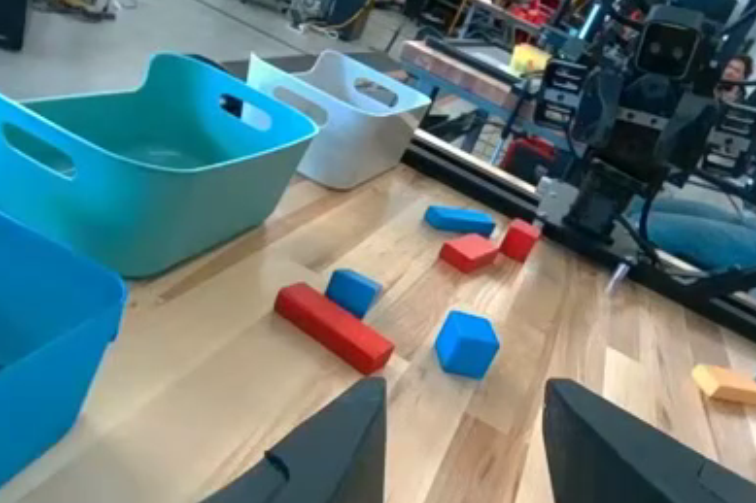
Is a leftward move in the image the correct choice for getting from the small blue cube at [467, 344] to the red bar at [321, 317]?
yes
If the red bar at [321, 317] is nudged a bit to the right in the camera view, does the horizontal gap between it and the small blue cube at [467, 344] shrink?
yes
